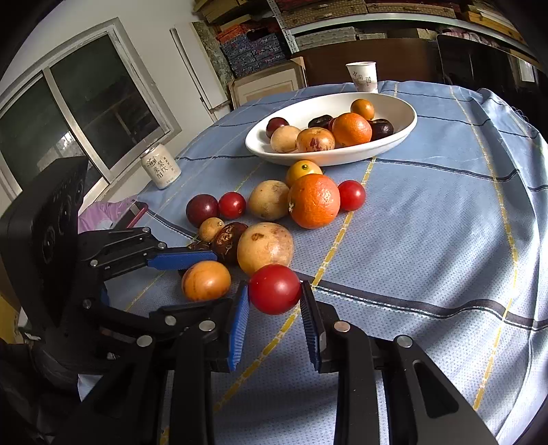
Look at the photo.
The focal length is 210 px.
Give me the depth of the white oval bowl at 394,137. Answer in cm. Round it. 17 centimeters
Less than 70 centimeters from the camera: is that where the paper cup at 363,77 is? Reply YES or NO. YES
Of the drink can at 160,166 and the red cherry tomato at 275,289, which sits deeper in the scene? The drink can
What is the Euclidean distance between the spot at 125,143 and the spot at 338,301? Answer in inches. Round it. 61 inches
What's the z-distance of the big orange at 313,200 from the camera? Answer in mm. 155 millimeters
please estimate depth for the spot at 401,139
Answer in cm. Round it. 18 centimeters
